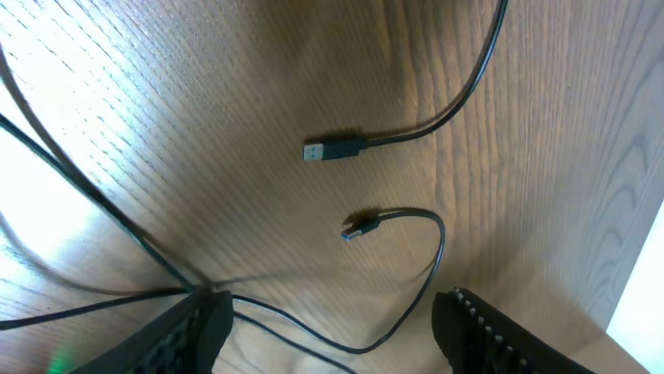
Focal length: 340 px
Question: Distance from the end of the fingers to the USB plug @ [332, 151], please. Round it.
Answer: 15 cm.

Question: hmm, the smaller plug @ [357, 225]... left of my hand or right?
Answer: Right.

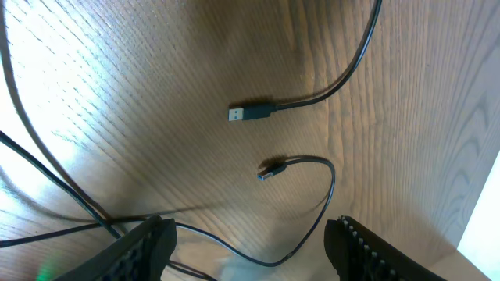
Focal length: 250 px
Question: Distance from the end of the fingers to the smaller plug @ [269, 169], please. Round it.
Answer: 19 cm.

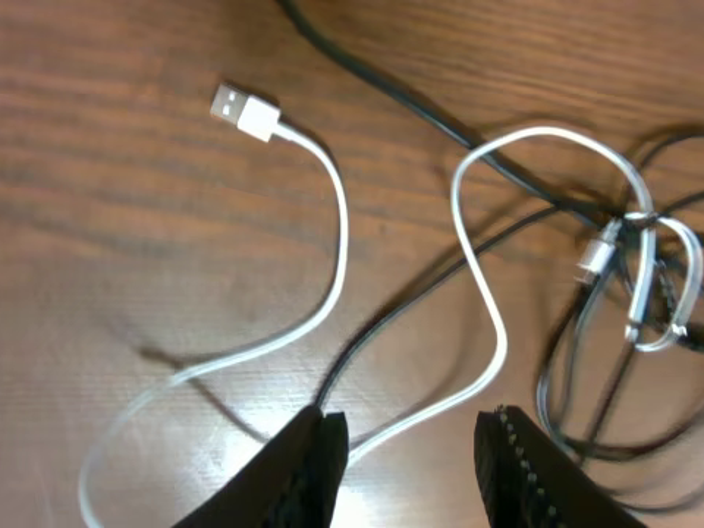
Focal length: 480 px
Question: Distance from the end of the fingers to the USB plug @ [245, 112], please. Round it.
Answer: 16 cm.

